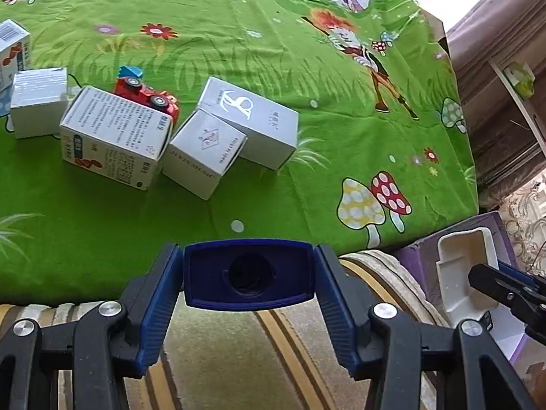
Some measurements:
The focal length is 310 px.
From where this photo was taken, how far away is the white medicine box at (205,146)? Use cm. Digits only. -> 20.1
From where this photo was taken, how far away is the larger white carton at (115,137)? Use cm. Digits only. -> 17.7
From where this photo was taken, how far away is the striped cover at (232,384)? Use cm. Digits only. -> 11.4
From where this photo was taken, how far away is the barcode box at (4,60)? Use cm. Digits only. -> 18.0
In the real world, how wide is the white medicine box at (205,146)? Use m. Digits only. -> 0.041
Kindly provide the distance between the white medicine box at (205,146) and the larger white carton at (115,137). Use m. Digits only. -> 0.058
